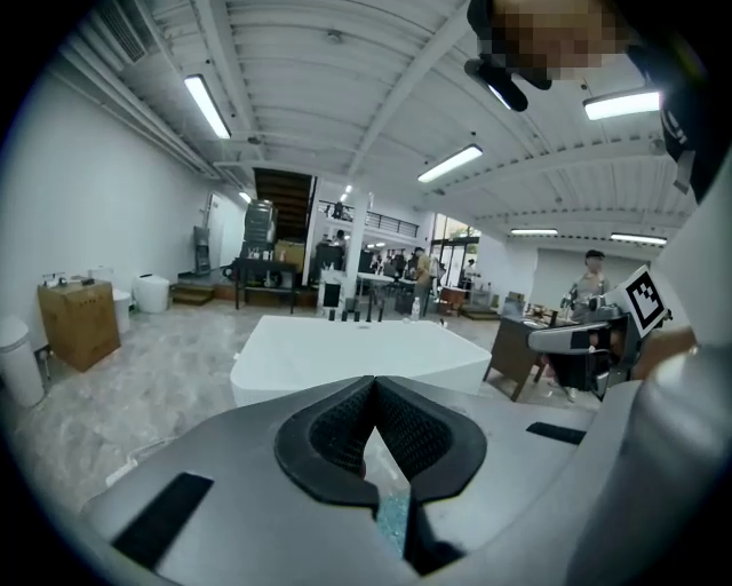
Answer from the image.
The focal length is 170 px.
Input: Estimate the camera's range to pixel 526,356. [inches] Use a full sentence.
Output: The z-distance from the camera to pixel 526,356 is 48.5 in.
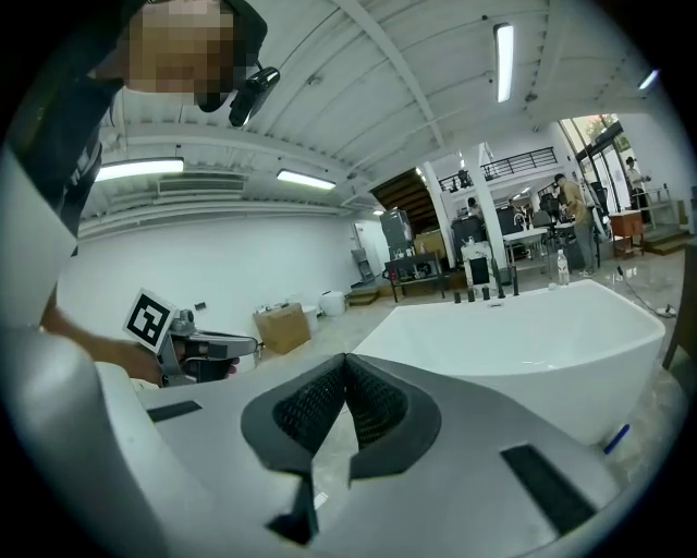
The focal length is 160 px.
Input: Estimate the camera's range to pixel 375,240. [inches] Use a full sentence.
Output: The z-distance from the camera to pixel 375,240 is 242.6 in.
